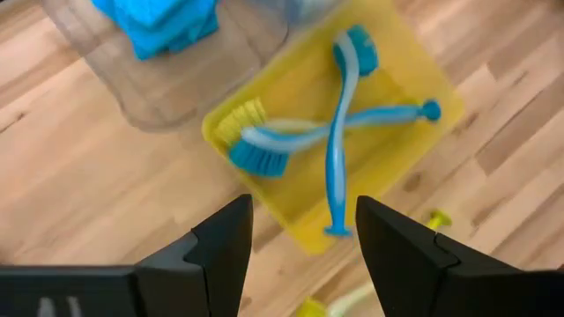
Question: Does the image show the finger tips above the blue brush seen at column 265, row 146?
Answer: No.

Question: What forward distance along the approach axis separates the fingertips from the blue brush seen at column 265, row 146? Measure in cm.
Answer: Around 19.4 cm forward.

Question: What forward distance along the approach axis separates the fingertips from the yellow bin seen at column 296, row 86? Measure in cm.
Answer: Around 28.3 cm forward.

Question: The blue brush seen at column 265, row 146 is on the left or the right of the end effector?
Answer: My answer: left.

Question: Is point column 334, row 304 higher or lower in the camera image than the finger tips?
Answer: In the camera image, point column 334, row 304 appears lower than the finger tips.

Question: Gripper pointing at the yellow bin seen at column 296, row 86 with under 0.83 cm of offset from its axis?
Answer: No

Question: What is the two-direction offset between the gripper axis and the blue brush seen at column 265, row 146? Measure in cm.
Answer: It's 3.1 cm left and 3.4 cm down in the gripper's frame.

